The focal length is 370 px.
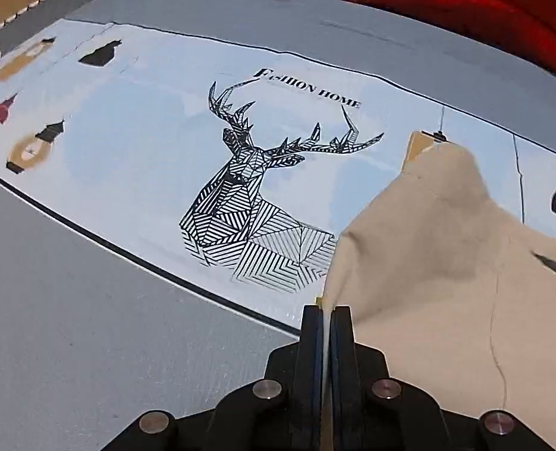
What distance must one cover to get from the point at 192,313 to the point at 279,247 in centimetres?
7.6

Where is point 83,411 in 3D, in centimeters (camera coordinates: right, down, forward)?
(-12.3, 11.2, 18.1)

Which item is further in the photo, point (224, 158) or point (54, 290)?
point (224, 158)

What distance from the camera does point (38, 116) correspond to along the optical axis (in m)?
0.342

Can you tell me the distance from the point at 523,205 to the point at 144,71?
0.438m

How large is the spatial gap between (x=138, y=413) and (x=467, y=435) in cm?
18.7

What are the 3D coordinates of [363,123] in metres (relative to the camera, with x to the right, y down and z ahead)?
(0.082, -0.101, 0.342)

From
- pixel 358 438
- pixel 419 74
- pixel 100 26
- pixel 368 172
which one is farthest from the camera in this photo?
pixel 100 26

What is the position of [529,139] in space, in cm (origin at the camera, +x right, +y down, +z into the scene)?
(29.7, -10.4, 35.2)

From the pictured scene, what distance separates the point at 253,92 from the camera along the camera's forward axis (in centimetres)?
36.3

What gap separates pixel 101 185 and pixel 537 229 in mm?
388

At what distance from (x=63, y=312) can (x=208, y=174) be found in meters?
0.156

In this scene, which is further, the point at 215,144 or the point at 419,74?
the point at 419,74

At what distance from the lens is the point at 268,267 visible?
246 millimetres

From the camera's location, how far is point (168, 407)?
7.39 inches

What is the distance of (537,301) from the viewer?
191mm

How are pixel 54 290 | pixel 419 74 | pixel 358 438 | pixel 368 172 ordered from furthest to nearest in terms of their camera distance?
pixel 419 74 > pixel 368 172 > pixel 54 290 > pixel 358 438

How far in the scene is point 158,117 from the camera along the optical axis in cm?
33.7

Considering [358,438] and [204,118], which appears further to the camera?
[204,118]

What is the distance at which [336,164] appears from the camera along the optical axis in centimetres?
30.6

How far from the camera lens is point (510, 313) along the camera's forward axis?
18.4cm

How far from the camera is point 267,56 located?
0.411 m

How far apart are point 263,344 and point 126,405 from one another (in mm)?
94
